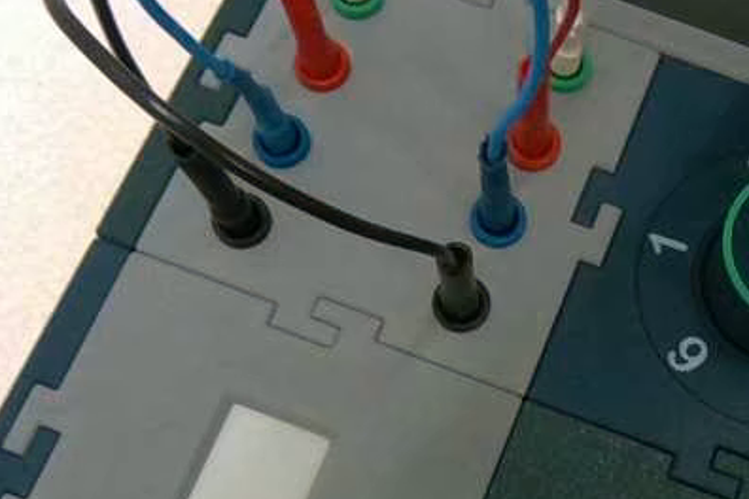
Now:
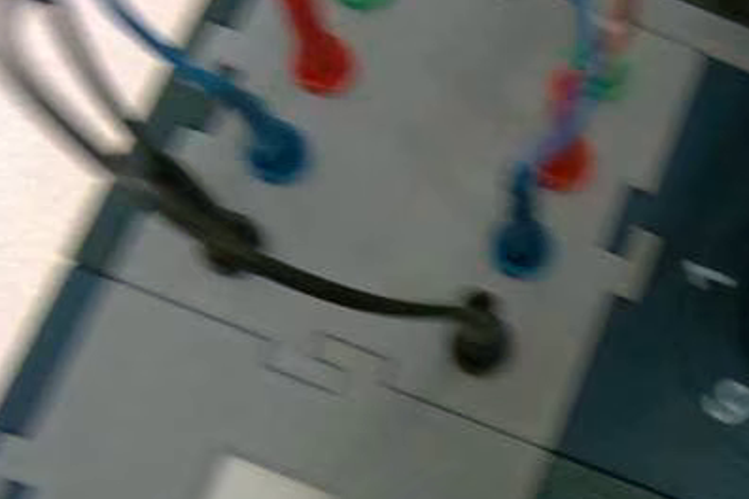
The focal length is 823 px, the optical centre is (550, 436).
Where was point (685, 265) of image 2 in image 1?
[644, 235]
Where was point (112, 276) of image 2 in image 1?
[132, 248]
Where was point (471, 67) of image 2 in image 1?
[452, 65]
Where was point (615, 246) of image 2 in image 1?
[579, 217]
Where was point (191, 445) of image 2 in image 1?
[202, 395]
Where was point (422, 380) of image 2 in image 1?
[407, 336]
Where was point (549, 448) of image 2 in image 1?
[521, 395]
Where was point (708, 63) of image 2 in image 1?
[661, 58]
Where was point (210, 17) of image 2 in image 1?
[222, 26]
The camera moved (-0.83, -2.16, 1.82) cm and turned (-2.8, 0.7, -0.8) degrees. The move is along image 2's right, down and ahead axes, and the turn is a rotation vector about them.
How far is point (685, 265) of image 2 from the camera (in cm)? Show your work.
Match in image 1: (644, 235)
Lens distortion: small
Without the rotation = (644, 235) rotated by (2.8, -0.7, 0.8) degrees = (638, 193)
Disparity in y = 193 − 265 = -72 px
Pixels from centre = 193 − 436 = -243 px
Depth = (focal length × move down − pixels from centre × move ahead) / disparity = (823 × (-2.16) − (-243) × 1.82) / (-72) = (-1777.68 − (-442.26)) / (-72) = -1335.42 / (-72) = 18.5 cm
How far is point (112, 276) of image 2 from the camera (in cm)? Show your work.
Match in image 1: (132, 248)
Lens distortion: small
Without the rotation = (132, 248) rotated by (2.8, -0.7, 0.8) degrees = (117, 198)
Disparity in y = 198 − 276 = -78 px
Pixels from centre = 198 − 436 = -238 px
Depth = (focal length × move down − pixels from centre × move ahead) / disparity = (823 × (-2.16) − (-238) × 1.82) / (-78) = (-1777.68 − (-433.16)) / (-78) = -1344.52 / (-78) = 17.2 cm
